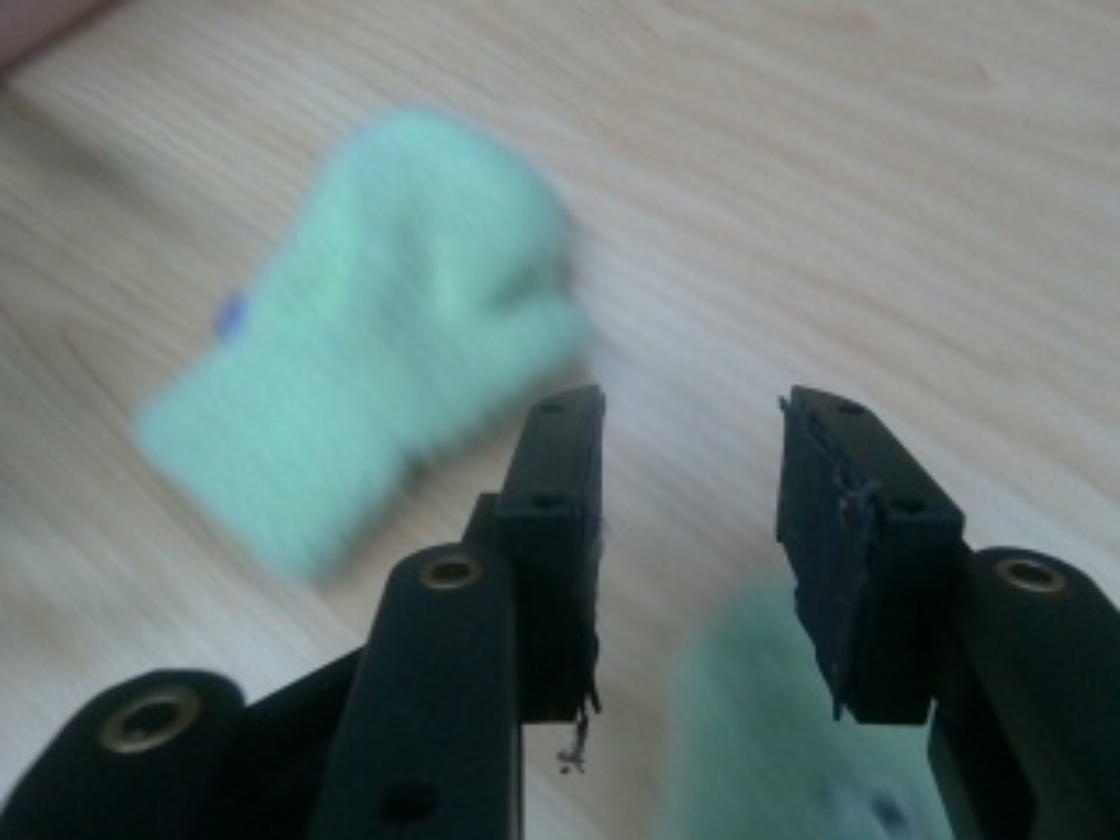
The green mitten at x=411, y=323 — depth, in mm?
171 mm
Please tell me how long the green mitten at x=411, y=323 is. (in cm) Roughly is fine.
11 cm
